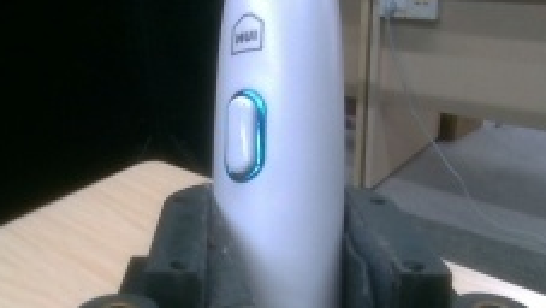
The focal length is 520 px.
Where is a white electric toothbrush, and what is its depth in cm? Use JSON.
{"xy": [277, 174], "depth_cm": 9.1}
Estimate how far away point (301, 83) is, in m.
0.090
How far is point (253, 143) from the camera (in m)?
0.092
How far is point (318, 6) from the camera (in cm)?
9.0
